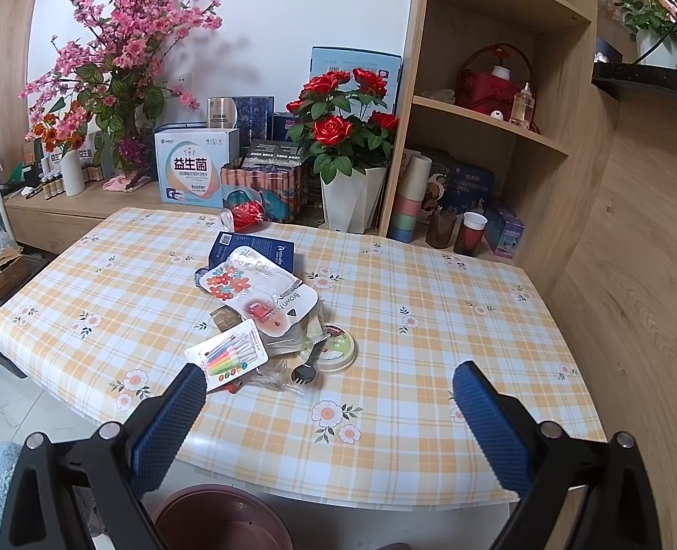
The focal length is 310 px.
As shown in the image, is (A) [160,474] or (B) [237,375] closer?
(A) [160,474]

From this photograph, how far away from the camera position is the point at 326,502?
10.92 inches

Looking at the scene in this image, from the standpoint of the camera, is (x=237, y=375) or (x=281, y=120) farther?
(x=281, y=120)

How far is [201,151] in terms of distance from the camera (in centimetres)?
76.9

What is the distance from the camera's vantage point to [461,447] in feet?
1.067

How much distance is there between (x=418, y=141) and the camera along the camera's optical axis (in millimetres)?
905

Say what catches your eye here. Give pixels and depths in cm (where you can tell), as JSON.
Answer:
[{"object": "dark blue box", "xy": [273, 252]}, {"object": "crushed red can", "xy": [243, 216], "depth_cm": 68.4}, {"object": "flowered blister pack", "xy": [259, 288], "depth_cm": 44.1}, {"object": "brown bin", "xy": [225, 546]}, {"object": "black plastic fork", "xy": [304, 370], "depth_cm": 37.6}, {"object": "round lid", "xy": [338, 353], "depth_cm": 41.7}]

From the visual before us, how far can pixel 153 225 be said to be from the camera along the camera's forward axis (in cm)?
68.9

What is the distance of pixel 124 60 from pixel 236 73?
1.350 ft

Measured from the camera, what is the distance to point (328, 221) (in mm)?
800

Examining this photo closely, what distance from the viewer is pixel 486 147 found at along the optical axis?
87.1 centimetres

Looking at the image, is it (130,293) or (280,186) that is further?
(280,186)

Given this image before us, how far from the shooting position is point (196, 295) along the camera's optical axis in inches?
19.64

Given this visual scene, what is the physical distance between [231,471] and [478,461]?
0.299 m

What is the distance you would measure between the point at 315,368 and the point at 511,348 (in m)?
0.353

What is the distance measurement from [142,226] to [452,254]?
0.799 m

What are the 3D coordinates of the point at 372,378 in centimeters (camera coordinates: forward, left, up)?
(40.9, -4.7, -14.3)

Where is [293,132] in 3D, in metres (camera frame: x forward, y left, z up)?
(0.633, 0.099, 0.319)
